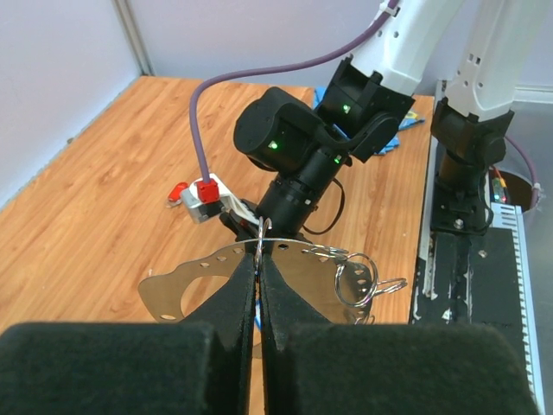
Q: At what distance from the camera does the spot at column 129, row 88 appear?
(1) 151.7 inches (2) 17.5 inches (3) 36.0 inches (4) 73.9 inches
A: 3
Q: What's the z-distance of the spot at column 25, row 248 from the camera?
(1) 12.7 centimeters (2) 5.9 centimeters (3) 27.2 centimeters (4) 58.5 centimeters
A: 4
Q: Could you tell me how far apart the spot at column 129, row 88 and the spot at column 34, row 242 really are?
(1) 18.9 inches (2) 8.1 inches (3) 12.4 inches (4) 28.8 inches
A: 1
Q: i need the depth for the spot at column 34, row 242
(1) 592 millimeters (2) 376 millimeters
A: 1
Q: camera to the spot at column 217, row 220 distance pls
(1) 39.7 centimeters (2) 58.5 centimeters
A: 2
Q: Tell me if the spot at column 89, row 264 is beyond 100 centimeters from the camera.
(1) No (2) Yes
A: 1
